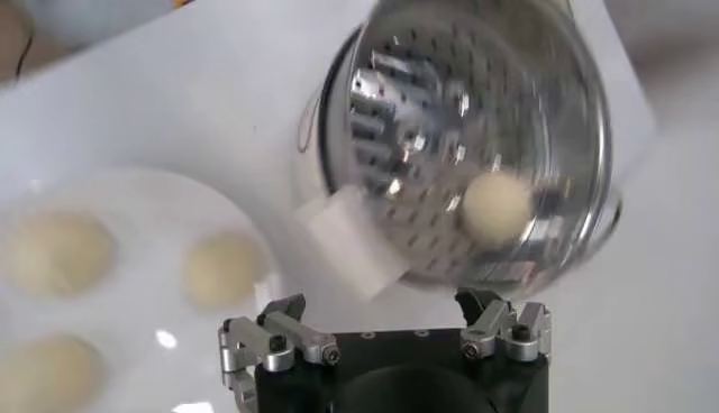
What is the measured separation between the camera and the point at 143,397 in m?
0.395

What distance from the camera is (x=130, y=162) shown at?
399 millimetres

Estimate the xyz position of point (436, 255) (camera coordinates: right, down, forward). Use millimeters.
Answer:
(72, 44, 371)

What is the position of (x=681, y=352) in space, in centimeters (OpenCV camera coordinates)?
(59.7, 26.7, 69.4)

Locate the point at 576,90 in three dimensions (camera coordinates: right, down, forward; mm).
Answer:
(226, -128, 392)

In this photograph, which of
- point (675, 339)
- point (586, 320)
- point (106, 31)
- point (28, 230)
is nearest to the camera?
point (28, 230)

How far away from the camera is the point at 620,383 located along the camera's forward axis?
0.641 metres

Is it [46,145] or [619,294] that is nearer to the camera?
[46,145]

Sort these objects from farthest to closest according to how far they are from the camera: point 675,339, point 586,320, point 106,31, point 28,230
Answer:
point 106,31
point 675,339
point 586,320
point 28,230

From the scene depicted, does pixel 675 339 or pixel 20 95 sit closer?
pixel 20 95

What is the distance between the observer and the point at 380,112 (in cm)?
35.7

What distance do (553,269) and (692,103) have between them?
0.775 m

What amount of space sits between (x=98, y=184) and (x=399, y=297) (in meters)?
0.381

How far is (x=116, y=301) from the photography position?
0.390m

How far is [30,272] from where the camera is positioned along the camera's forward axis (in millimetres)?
362

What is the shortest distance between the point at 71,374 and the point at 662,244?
91.4cm

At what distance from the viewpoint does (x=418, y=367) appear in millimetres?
139

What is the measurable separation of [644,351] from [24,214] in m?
0.922

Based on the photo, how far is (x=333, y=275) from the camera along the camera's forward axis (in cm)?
48.5

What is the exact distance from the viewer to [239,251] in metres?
0.426

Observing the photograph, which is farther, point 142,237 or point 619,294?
point 619,294

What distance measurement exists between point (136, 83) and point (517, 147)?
426 millimetres

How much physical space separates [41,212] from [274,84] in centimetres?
27.8
